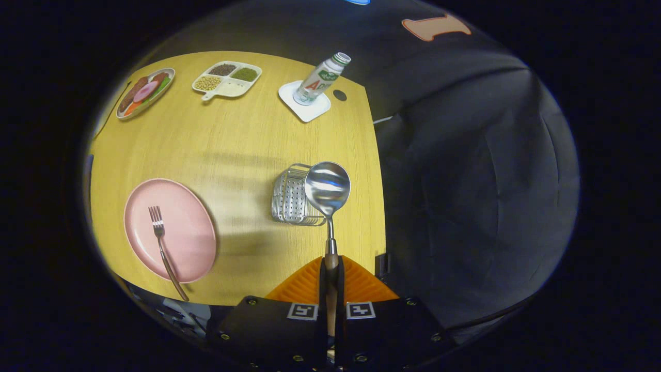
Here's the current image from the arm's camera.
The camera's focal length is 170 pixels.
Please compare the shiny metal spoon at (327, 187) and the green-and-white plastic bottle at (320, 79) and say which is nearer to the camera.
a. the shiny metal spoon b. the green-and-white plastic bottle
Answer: a.
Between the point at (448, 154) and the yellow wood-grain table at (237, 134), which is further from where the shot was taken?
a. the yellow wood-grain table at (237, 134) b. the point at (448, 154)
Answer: b.
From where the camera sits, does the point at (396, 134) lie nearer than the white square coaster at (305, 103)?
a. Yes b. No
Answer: b.
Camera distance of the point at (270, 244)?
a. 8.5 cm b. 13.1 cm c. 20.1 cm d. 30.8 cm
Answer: d.
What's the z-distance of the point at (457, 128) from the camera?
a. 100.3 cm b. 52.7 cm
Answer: b.
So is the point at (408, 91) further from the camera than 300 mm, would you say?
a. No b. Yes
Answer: b.
